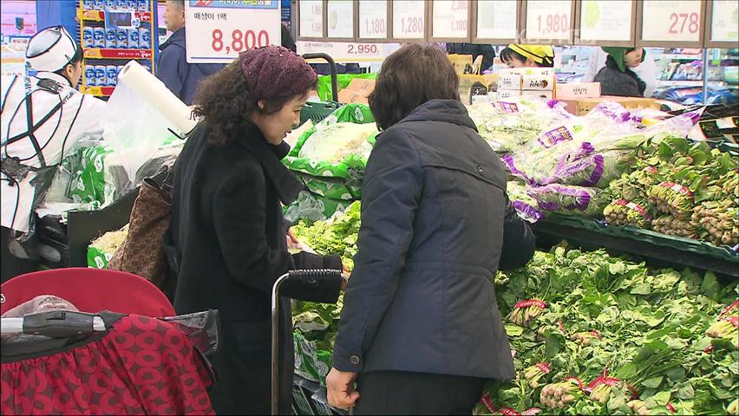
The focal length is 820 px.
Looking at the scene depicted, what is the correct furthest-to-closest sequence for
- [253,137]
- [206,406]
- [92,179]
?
1. [92,179]
2. [253,137]
3. [206,406]

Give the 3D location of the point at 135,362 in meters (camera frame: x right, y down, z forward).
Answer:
(-0.63, 0.42, 2.19)

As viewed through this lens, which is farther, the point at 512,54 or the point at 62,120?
the point at 512,54

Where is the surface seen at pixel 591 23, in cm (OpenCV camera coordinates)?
(145, -120, 534)

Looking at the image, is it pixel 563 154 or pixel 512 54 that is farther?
pixel 512 54

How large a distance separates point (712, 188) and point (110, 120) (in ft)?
13.3

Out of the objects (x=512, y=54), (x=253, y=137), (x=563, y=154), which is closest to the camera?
(x=253, y=137)

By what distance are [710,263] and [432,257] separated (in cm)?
113

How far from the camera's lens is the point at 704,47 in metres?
4.70

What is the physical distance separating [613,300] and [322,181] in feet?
6.49

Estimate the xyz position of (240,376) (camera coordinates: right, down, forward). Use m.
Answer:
(-0.48, 0.62, 3.02)

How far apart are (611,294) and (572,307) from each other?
0.19 meters

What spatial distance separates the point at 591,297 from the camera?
2.95 meters

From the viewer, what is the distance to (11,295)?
2629 mm

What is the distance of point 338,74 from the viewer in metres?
7.59

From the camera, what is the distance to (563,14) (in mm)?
5465

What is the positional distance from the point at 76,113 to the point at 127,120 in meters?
0.38

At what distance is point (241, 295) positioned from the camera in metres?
2.96

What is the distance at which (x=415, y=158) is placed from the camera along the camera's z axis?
2.43m

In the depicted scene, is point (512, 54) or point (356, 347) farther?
point (512, 54)

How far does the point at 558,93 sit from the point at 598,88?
0.37m

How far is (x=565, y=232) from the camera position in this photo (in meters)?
3.50

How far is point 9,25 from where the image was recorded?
1012 centimetres
